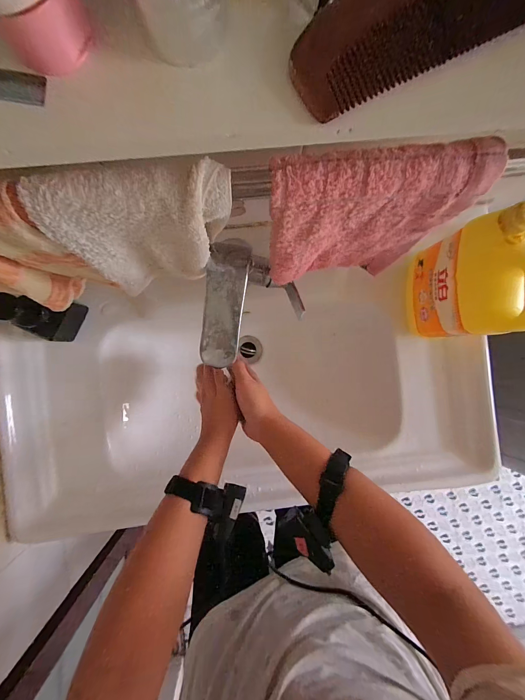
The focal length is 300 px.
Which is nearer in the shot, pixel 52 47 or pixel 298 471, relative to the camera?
pixel 52 47

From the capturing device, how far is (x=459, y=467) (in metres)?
0.507

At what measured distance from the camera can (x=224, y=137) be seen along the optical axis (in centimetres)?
13.7

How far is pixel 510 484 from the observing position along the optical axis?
1201mm

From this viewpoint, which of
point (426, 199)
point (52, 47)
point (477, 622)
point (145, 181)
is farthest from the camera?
point (477, 622)

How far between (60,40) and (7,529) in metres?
0.618

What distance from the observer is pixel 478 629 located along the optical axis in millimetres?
261

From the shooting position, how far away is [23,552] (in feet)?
1.586

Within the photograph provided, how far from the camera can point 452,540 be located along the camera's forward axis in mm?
1182

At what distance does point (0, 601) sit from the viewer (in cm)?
43.6

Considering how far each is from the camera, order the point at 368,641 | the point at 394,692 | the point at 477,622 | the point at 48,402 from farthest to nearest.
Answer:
the point at 48,402 > the point at 368,641 > the point at 394,692 > the point at 477,622

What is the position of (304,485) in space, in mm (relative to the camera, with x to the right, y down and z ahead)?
(53, 172, 376)

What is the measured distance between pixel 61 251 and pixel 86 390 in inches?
14.10

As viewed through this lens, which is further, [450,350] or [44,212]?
[450,350]

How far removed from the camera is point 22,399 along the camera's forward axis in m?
0.480

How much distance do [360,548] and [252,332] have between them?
42.3cm

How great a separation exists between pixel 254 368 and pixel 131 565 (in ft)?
1.297

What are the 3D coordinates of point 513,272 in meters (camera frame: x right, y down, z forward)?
(0.277, -0.085, 0.328)

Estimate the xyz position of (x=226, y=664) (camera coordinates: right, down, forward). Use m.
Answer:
(-0.048, 0.418, 0.395)

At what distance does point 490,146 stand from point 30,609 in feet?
2.699

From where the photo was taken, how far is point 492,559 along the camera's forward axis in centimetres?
118.2

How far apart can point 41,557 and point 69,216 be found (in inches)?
23.63

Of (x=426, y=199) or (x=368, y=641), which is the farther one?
(x=368, y=641)
